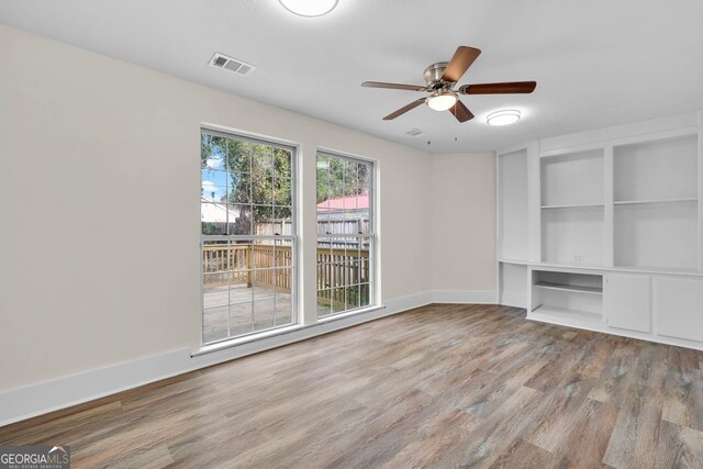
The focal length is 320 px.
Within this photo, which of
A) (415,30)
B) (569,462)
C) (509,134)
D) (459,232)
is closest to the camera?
(569,462)

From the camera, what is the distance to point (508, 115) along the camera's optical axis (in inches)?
146

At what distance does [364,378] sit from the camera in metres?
2.84

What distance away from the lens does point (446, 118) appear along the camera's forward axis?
390 centimetres

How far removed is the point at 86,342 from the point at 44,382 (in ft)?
1.08

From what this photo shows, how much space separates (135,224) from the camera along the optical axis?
273cm

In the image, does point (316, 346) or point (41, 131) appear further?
point (316, 346)

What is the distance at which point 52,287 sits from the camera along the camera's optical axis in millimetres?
2361

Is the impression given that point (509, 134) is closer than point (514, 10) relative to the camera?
No

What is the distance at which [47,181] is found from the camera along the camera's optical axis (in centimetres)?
235

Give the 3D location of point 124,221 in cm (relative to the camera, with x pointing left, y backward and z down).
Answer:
(188, -268, -11)

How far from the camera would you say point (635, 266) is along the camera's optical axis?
4.23 metres

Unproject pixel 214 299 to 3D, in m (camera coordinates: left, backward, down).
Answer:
(1.41, -3.33, 0.67)

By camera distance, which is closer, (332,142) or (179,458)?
(179,458)

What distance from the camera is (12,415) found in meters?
2.19

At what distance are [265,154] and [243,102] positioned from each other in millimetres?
581

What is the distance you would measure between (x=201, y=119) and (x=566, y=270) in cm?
485

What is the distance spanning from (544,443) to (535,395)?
2.01ft

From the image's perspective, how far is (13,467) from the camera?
1771mm

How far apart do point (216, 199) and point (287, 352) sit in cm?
178

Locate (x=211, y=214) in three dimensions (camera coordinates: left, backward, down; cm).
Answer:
(143, -329, -20)

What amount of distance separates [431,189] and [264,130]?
10.9 feet

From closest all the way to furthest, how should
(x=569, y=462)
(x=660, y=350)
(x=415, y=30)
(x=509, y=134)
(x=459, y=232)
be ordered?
(x=569, y=462) < (x=415, y=30) < (x=660, y=350) < (x=509, y=134) < (x=459, y=232)
